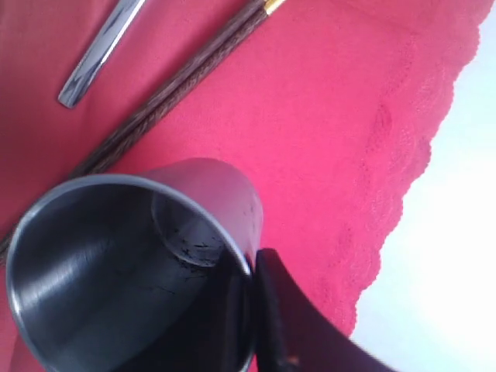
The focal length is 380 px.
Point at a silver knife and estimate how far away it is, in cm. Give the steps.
Location: (101, 50)
Opposite edges: (91, 44), (108, 55)
Apparent span = sqrt((108 - 91)**2 + (55 - 44)**2) = 20 px
Physical span ~ 1.1 cm
Depth = focal length * physical span / apparent span = 380 * 1.1 / 20 = 20.9 cm
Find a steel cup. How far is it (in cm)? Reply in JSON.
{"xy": [124, 263], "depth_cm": 15.0}
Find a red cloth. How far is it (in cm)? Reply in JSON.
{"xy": [349, 117], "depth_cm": 22.3}
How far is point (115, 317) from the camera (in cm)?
13.2
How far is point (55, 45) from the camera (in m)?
0.208
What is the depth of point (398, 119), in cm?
22.6
